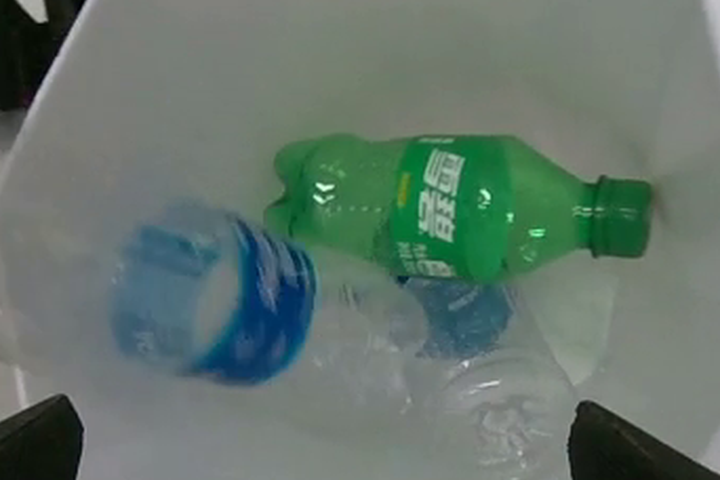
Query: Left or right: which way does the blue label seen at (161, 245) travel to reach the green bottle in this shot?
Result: right
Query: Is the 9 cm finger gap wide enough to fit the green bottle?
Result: yes
